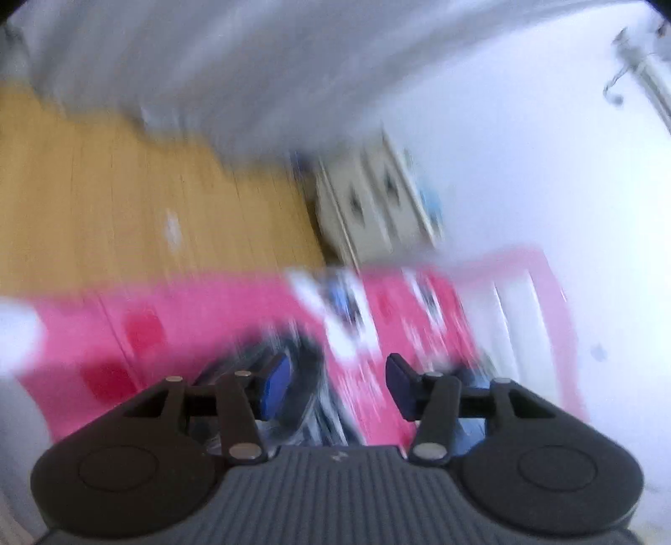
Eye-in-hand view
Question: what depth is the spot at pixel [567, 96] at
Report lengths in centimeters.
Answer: ~107 centimeters

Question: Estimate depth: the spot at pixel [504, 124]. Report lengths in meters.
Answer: ~1.29 meters

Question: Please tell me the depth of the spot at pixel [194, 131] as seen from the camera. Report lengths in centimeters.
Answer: ~102 centimeters

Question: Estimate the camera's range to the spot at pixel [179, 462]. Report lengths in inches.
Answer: ~2 inches

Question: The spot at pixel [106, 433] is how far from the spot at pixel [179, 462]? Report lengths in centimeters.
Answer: ~2 centimeters

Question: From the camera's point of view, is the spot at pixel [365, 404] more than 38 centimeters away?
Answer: Yes

